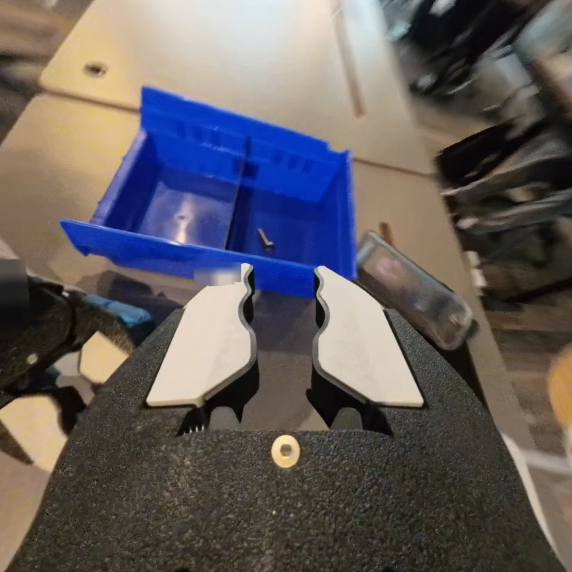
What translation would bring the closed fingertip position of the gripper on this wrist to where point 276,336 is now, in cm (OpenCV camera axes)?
(-1.1, 7.6, 17.2)

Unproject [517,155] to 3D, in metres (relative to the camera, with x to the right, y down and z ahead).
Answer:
(1.718, -0.972, 1.785)

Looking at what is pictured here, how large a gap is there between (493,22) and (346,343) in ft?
11.55

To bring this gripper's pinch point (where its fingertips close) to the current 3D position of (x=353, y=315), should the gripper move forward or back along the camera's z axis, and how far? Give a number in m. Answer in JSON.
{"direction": "back", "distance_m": 0.054}

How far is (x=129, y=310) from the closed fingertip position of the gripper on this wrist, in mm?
149

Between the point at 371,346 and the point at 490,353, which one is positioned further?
the point at 490,353

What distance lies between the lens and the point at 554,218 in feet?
4.52

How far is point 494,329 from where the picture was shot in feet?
4.74

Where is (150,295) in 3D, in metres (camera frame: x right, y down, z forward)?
(-0.167, 0.011, 0.296)

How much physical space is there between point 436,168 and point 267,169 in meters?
2.19

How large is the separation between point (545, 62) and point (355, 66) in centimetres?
143.6

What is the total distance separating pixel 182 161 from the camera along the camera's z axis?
1.217 ft

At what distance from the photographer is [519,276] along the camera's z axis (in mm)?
1703

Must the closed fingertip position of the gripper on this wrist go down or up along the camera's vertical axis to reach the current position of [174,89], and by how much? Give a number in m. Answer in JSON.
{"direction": "up", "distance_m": 0.358}

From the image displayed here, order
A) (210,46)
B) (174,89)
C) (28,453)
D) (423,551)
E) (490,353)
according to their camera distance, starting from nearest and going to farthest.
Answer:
(423,551) → (28,453) → (490,353) → (174,89) → (210,46)

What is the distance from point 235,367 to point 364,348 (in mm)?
40

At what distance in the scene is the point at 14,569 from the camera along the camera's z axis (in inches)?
1.50

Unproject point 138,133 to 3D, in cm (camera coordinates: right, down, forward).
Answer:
(-19.9, -20.5, 32.4)

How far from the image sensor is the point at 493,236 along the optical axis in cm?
181.5

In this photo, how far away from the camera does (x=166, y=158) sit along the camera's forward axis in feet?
1.21

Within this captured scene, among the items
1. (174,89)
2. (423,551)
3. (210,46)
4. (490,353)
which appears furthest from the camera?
(210,46)

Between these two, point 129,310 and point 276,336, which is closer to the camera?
point 129,310

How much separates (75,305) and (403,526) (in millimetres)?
214

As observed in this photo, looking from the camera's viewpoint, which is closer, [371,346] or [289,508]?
[289,508]

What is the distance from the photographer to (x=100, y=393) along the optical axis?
0.06 meters

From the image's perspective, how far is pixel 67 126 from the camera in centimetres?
36.2

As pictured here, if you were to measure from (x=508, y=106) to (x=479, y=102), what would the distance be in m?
0.51
